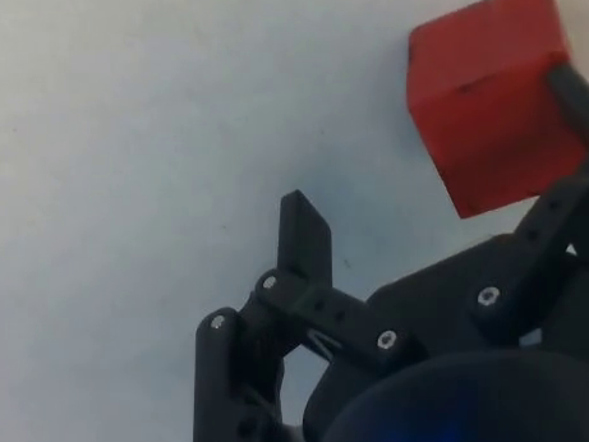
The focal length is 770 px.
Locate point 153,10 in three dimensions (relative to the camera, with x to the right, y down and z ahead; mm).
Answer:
(-50, -75, 284)

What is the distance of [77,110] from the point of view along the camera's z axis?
12.50 inches

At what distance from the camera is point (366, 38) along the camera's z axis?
0.278m

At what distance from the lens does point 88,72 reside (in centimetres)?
30.5

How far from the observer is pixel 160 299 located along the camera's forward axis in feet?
1.259

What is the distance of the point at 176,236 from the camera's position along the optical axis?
1.164 feet

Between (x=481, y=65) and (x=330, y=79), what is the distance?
7.7cm

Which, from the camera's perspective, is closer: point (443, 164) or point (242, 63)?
point (443, 164)

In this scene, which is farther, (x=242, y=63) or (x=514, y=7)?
(x=242, y=63)

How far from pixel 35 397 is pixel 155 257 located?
148mm

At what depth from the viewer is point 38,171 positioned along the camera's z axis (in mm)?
341

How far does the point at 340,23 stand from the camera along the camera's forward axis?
276 mm

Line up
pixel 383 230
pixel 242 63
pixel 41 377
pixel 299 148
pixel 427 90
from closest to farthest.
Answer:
pixel 427 90
pixel 242 63
pixel 299 148
pixel 383 230
pixel 41 377

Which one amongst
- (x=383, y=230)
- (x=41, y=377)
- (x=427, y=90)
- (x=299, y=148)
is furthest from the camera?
(x=41, y=377)

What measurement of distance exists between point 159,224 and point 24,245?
69 mm

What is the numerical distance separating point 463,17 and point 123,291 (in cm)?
21.5

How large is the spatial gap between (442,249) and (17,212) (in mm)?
191

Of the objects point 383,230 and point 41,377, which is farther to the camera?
point 41,377

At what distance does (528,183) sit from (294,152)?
0.106 meters

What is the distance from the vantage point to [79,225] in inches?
14.13

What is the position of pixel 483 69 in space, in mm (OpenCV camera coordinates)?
(54, -43, 222)

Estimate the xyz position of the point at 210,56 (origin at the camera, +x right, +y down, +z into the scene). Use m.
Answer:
(-0.031, -0.061, 0.292)

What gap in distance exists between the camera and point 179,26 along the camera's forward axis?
0.939 feet
